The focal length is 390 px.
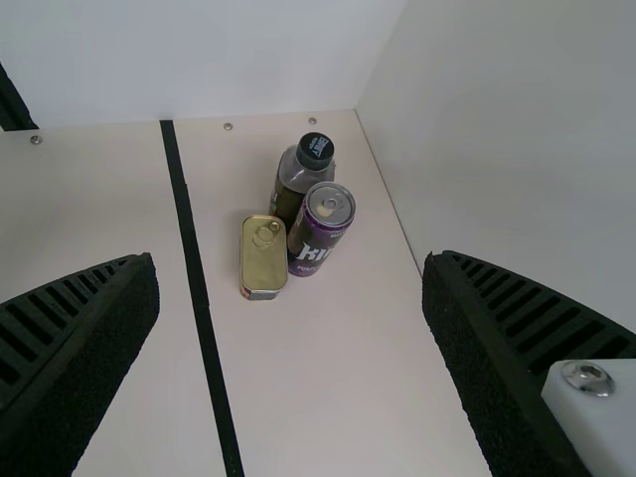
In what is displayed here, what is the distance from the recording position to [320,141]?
0.425m

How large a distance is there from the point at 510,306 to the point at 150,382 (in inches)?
17.32

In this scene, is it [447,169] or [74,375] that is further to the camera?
[447,169]

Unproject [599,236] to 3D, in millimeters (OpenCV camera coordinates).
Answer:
(244, -2, 336)

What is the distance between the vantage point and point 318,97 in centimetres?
63.8

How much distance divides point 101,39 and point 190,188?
201 mm

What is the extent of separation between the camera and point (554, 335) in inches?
2.95

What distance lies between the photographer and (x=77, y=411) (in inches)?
2.88

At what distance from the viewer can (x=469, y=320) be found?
0.083m

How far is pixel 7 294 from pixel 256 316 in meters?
0.280

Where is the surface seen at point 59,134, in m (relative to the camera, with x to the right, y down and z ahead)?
(-0.356, -0.141, 0.529)

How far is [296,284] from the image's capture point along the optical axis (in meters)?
0.524

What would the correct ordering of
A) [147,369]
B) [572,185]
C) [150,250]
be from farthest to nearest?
[150,250] > [147,369] > [572,185]

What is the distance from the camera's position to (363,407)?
18.75 inches

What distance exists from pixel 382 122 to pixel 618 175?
0.360m

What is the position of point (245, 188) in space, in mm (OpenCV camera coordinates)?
(-106, -72, 568)

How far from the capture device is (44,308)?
8.3 cm

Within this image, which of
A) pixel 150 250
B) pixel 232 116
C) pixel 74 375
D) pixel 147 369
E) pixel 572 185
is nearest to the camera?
pixel 74 375

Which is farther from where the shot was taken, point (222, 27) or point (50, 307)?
point (222, 27)

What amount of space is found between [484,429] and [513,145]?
1.275 feet

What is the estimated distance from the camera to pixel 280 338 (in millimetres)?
488

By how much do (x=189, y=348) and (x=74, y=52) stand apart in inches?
14.43
